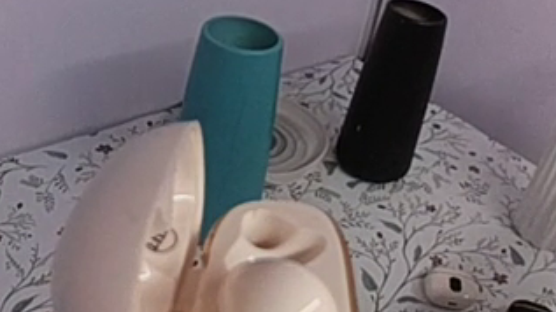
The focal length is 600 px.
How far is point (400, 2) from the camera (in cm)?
65.9
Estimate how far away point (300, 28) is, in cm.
90.1
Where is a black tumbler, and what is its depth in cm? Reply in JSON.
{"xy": [383, 125], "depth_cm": 67.6}
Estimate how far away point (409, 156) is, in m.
0.71
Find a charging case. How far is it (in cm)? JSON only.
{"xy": [262, 305], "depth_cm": 6.5}
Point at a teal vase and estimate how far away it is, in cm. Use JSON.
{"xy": [239, 56], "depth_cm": 47.8}
